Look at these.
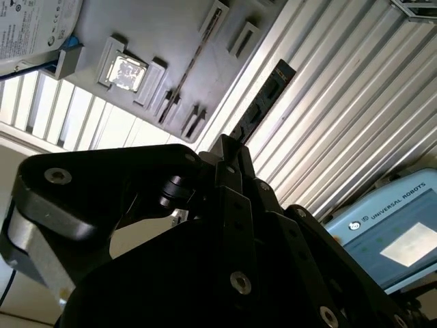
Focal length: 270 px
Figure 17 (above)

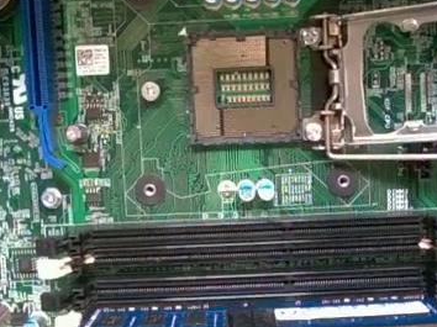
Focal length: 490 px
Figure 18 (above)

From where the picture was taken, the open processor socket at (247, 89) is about 18.6cm away.
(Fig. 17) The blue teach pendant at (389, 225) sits 38.7cm from the camera.
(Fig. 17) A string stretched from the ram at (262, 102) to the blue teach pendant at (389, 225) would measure 35.2cm.
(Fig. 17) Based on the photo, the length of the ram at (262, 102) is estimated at 4.7cm.
